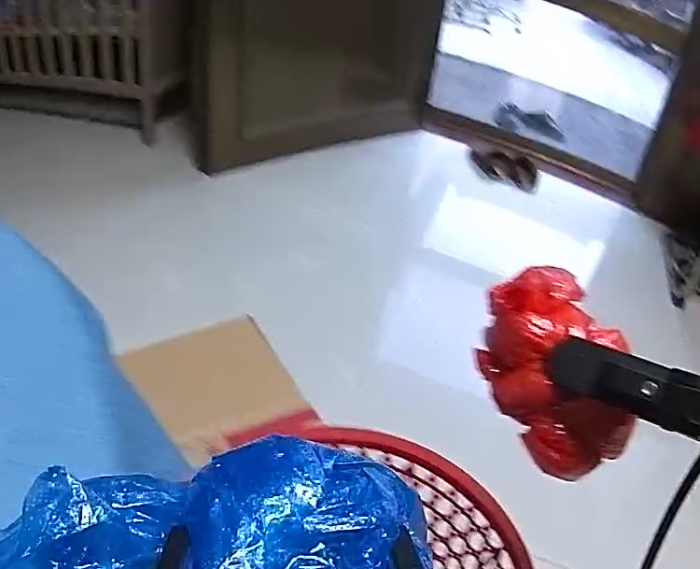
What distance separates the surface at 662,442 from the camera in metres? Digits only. 1.17
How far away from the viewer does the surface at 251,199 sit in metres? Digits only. 1.68
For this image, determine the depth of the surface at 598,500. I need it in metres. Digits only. 1.02
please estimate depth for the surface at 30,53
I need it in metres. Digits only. 1.85
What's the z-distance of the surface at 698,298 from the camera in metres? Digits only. 1.70
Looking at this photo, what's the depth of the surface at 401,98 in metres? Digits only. 2.11
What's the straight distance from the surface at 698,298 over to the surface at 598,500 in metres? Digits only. 1.05
